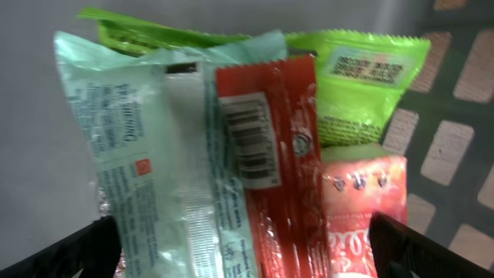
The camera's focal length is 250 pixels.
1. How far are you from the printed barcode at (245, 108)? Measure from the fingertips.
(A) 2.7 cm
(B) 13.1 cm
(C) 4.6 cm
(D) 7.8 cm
(C)
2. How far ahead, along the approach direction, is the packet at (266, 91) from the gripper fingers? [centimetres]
0.6 cm
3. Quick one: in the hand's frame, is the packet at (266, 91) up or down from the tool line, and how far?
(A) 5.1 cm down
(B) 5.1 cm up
(B)
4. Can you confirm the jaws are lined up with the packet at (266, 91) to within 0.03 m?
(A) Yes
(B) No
(B)
